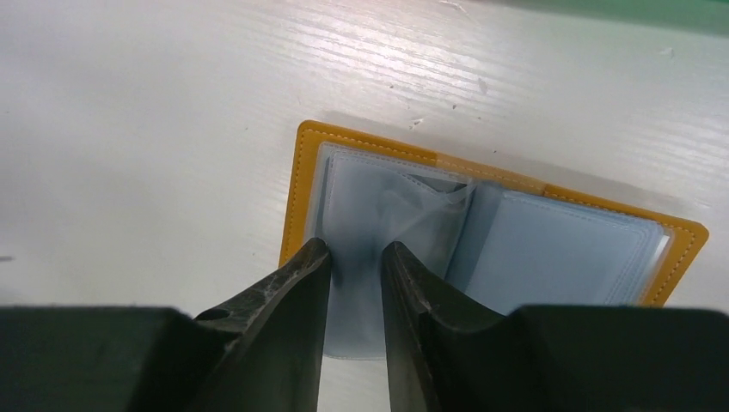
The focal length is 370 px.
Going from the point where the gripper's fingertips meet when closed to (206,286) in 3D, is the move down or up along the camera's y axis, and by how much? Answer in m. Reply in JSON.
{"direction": "down", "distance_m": 0.026}

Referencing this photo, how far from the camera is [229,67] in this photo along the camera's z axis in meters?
0.173

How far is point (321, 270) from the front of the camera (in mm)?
119

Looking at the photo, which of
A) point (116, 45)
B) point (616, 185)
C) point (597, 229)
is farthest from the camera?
point (116, 45)

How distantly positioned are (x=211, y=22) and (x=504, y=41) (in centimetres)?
13.1

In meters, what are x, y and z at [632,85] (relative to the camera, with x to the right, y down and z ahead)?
(0.108, -0.047, 0.146)

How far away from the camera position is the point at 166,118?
0.184m

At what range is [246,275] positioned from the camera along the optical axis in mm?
194

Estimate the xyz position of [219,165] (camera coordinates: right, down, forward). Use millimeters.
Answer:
(-71, -20, 184)

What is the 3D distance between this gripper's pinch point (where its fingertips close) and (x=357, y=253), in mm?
4

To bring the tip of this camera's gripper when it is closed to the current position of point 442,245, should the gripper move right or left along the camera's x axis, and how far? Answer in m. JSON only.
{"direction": "right", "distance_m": 0.036}

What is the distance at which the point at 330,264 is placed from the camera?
14.1 centimetres

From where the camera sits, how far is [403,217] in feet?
0.487

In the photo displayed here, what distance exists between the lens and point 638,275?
0.443 ft

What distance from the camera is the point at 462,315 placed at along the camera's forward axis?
7.4cm

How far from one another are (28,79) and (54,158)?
0.139ft

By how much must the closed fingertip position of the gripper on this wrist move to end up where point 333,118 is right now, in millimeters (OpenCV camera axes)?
(-11, -57, 20)

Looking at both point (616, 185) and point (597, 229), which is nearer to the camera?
point (597, 229)

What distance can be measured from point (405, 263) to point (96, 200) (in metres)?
0.183

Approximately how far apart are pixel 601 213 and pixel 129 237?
22.6 cm

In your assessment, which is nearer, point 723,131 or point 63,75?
point 723,131

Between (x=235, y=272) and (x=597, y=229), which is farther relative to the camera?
(x=235, y=272)

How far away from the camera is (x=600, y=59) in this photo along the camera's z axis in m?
0.146

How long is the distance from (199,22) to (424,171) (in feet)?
0.414

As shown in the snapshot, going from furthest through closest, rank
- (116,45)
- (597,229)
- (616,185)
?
1. (116,45)
2. (616,185)
3. (597,229)

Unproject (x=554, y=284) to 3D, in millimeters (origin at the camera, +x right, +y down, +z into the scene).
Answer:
(74, 31, 141)
